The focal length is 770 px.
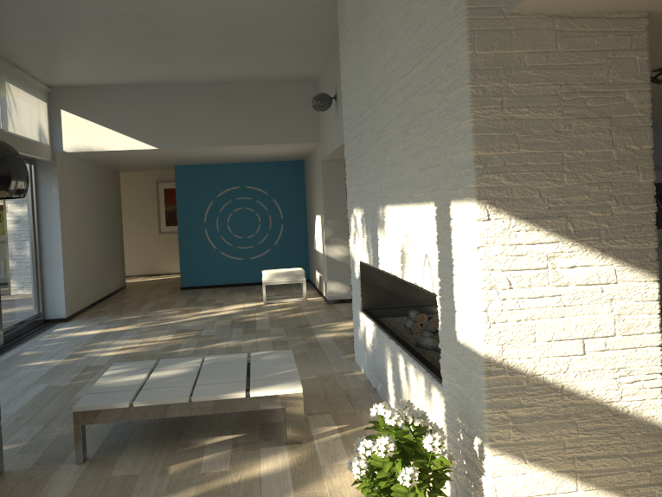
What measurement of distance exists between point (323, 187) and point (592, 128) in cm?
772

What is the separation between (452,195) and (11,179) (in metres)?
1.59

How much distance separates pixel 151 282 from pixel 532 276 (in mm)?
13598

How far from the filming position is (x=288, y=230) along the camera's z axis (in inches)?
544

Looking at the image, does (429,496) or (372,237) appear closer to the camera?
(429,496)

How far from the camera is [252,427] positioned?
15.3 ft

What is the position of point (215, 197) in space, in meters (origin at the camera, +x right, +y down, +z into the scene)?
(-2.04, -0.90, 13.66)

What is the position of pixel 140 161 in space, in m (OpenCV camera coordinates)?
(-3.01, -1.38, 12.24)

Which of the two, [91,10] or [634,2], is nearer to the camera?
[634,2]

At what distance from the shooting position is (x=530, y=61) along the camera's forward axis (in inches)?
107

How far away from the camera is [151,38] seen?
755 centimetres

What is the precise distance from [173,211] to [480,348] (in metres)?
15.2

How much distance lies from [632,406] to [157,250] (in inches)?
606

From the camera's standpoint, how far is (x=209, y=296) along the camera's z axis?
12.3 m

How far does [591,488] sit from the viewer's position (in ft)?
9.25

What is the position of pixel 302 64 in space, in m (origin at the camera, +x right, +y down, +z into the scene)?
(-0.34, -2.22, 9.21)

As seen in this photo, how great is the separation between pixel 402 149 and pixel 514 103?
1264 mm

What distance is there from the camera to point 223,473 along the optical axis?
3.88 meters

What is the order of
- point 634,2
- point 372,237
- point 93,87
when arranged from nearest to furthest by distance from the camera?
1. point 634,2
2. point 372,237
3. point 93,87

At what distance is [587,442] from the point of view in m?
2.81

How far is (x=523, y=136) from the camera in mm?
2739

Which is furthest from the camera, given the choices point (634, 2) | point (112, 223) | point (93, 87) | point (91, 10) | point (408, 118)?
point (112, 223)

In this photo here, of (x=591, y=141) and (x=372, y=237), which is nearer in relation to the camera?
(x=591, y=141)
